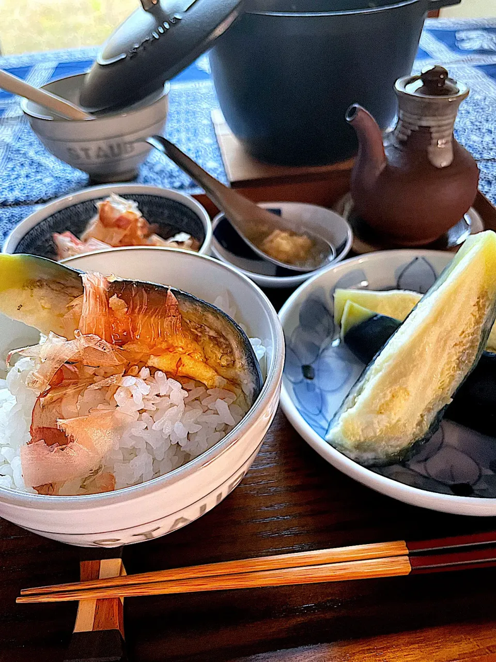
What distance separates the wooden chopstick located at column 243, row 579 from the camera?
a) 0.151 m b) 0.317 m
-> b
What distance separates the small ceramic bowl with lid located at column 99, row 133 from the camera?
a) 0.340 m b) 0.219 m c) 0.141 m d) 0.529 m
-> d
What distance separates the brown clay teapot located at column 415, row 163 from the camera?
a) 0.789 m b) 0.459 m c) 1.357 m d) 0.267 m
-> b
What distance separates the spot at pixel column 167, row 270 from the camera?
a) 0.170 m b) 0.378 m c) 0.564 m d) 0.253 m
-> b
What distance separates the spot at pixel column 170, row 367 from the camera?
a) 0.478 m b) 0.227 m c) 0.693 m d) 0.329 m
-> d
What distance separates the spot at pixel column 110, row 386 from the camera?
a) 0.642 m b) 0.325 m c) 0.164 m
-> b
